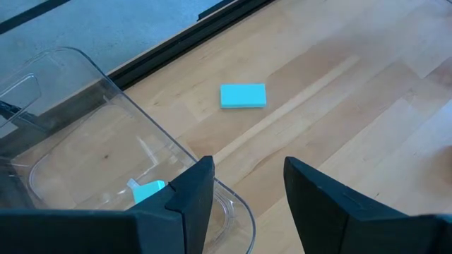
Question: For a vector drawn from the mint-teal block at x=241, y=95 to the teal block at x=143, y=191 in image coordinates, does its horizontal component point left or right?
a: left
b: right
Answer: a

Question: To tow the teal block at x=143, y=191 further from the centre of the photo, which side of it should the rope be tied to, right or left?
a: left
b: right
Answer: a

